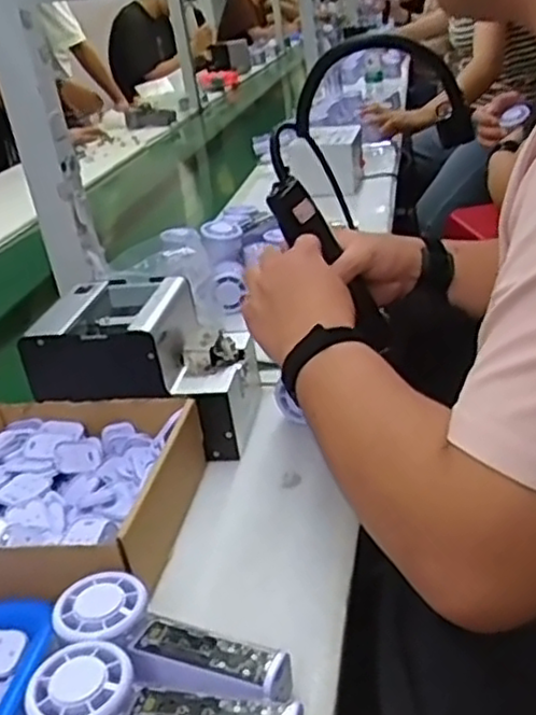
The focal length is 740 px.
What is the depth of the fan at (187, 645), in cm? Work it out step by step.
Endpoints: (65, 590), (285, 702)
Physical span ≈ 15.5 cm
Span in pixels = √((285 − 65)² + (702 − 590)²) = 247 px
Distance from the camera = focal length × physical span / span in pixels = 740 × 15.5 / 247 = 46.4 cm
